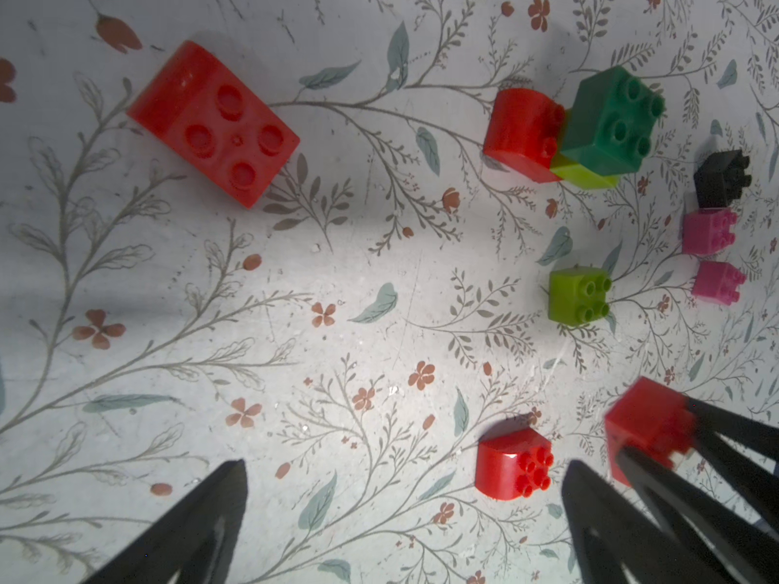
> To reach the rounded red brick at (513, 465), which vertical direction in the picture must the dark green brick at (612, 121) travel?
down
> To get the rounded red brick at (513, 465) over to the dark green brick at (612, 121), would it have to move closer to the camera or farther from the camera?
closer
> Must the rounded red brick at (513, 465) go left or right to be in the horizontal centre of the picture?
left
